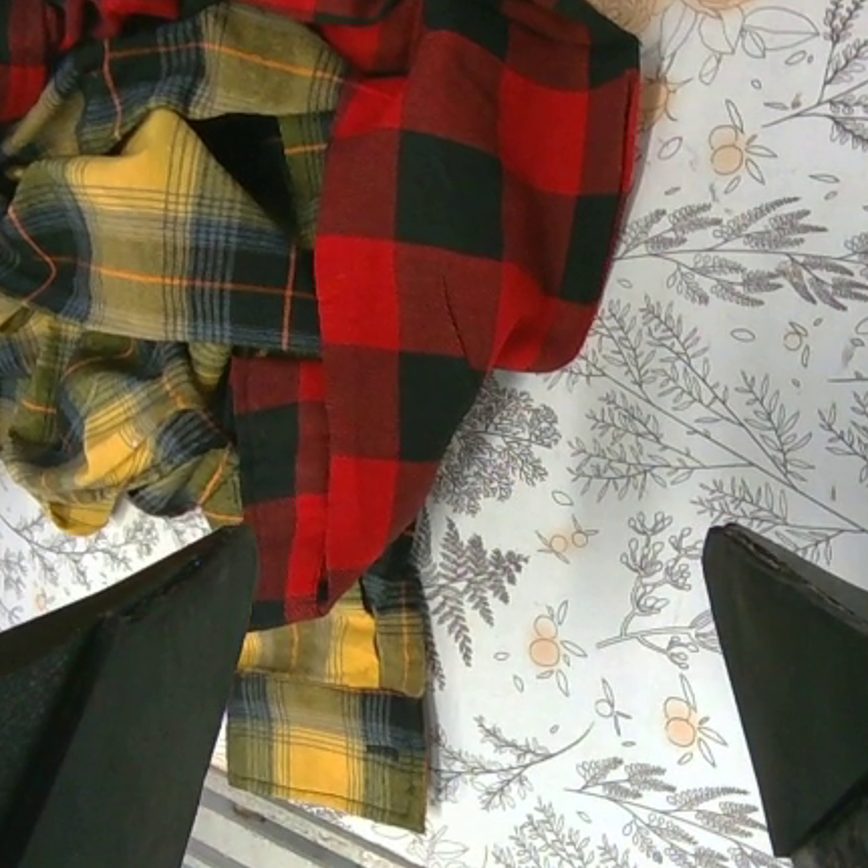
Along the gripper's pointing direction, how far is the fingertip plane from the red plaid garment at (480, 166) (cm)? Use a full sentence. Answer: The fingertips would draw level with the red plaid garment at (480, 166) after a forward move of 16.7 centimeters.
